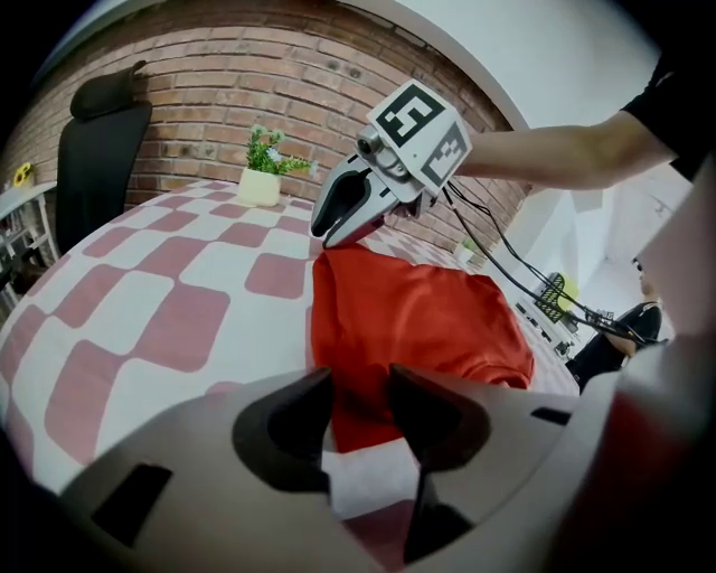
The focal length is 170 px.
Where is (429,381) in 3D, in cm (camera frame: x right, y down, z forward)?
(3.1, 4.3, 6.6)

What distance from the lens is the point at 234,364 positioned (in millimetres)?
96

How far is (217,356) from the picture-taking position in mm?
94

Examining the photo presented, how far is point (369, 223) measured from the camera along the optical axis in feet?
0.575

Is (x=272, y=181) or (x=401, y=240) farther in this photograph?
(x=401, y=240)

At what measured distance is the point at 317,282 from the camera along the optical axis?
192 mm

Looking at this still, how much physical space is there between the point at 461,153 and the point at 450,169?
0.020 metres

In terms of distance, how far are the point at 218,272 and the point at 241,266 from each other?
0.027 meters

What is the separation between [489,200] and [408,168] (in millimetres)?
881

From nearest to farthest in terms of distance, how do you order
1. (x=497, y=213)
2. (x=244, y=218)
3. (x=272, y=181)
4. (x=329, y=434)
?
1. (x=329, y=434)
2. (x=244, y=218)
3. (x=272, y=181)
4. (x=497, y=213)

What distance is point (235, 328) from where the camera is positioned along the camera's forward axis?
117 millimetres

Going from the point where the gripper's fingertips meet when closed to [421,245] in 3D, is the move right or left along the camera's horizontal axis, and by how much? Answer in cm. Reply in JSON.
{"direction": "right", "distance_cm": 23.3}

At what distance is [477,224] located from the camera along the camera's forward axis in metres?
0.741

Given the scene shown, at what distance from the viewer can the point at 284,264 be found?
208 millimetres

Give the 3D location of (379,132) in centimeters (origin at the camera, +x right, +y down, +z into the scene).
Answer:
(1.9, -14.3, 12.5)

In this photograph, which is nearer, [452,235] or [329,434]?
[329,434]

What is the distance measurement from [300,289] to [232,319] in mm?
79

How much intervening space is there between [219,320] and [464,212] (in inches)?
36.13

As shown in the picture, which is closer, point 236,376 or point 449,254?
point 236,376

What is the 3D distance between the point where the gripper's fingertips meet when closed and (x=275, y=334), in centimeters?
8.1

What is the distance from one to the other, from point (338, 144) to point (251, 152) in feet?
0.901

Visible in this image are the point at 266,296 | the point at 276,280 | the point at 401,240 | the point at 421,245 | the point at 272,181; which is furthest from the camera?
the point at 421,245

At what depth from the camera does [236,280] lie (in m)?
0.155

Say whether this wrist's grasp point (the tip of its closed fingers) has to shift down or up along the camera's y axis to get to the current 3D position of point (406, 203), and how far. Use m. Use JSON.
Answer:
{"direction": "up", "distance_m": 0.134}

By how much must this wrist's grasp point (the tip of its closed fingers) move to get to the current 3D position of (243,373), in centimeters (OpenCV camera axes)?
(-8.7, 0.7, -1.5)

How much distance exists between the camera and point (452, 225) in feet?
2.353

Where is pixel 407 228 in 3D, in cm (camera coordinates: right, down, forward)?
(20.7, -24.1, 68.1)
